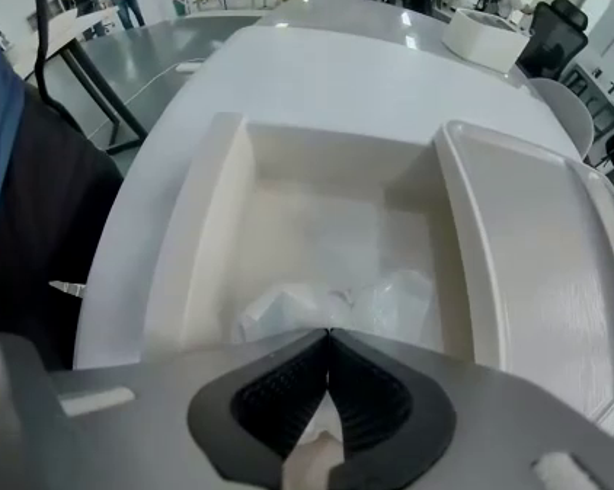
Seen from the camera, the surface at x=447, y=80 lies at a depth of 241 mm.
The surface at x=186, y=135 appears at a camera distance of 190 mm.
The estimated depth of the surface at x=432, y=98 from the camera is 222 mm.
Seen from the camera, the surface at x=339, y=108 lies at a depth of 204 mm.
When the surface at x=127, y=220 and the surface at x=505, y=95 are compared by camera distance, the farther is the surface at x=505, y=95.
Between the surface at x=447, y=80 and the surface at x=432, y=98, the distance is 79 mm.
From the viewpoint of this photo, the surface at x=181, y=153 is 183 mm away.
